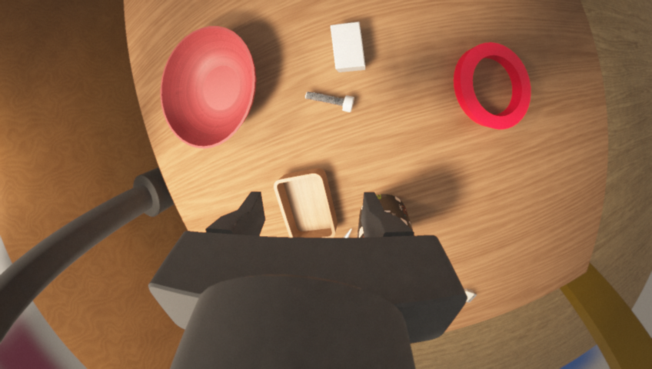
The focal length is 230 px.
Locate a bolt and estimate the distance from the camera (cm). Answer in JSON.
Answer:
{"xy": [332, 100], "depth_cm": 26.3}

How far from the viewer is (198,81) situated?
289mm

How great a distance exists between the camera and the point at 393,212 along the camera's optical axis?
247 millimetres

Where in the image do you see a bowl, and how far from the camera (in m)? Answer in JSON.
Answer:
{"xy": [207, 87], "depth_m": 0.291}

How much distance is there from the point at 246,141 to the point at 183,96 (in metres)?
0.125

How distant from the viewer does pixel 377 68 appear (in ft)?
0.829

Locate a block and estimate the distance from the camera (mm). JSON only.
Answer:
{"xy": [347, 47], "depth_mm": 223}

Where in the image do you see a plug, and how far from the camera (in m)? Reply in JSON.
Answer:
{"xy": [470, 294], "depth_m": 0.323}

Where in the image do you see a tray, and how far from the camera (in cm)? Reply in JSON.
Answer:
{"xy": [307, 204], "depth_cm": 32.5}

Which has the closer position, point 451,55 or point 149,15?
point 451,55

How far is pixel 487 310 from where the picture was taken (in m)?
0.342

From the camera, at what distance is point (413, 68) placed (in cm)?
24.5

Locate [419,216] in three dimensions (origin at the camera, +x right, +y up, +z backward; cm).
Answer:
(13.0, -4.4, -30.5)

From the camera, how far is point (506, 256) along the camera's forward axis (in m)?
0.300

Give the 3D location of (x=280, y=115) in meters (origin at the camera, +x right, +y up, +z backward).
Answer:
(-0.060, 0.090, -0.293)

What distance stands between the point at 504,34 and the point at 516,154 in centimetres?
16.7

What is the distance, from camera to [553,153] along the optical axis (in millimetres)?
232

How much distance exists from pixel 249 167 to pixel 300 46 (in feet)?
0.598

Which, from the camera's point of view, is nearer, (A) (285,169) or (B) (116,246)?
(A) (285,169)

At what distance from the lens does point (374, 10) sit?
227mm

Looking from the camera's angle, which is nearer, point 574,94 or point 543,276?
point 574,94

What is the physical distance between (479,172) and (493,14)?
0.224 metres
